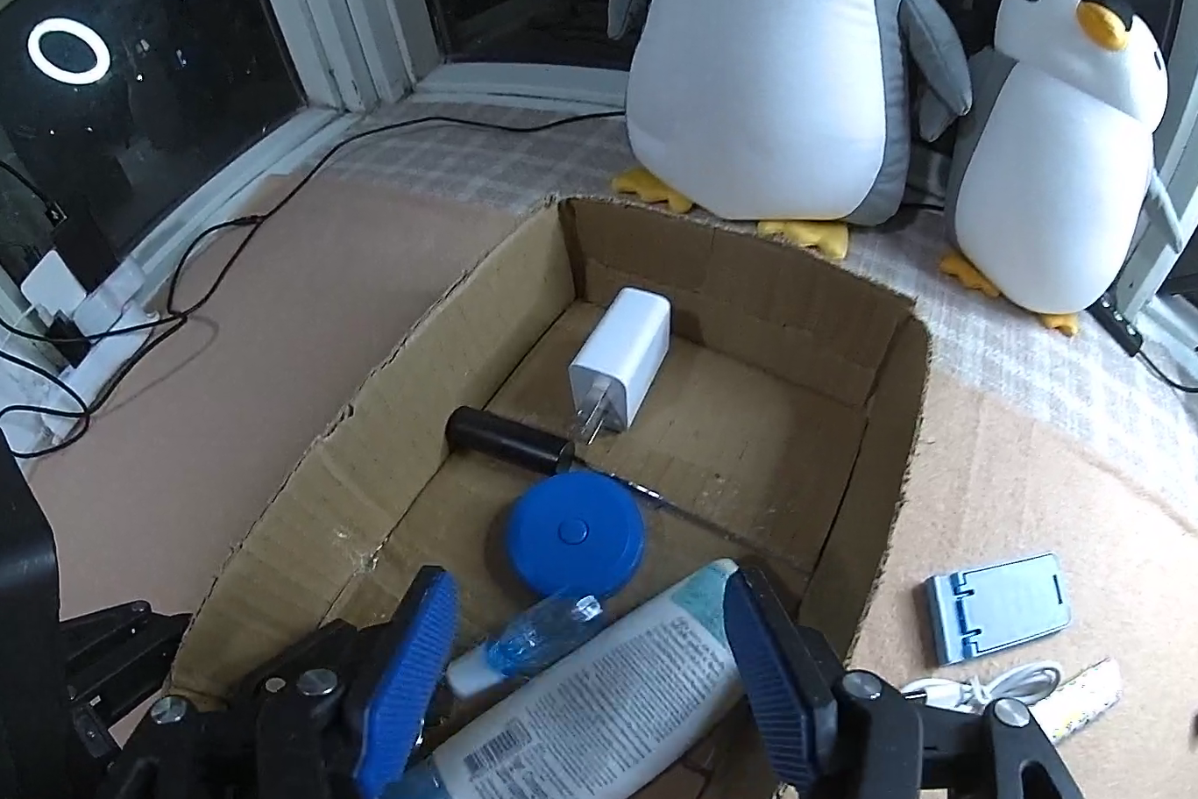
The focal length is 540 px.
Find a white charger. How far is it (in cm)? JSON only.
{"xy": [621, 363], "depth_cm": 19.6}
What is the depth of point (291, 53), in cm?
39.6
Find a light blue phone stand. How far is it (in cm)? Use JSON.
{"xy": [998, 604], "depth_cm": 16.5}
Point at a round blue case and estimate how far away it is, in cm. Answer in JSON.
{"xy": [577, 534], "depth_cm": 18.9}
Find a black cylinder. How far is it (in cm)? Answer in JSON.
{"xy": [503, 438], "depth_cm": 21.3}
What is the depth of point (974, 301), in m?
0.256
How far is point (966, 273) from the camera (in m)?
0.259
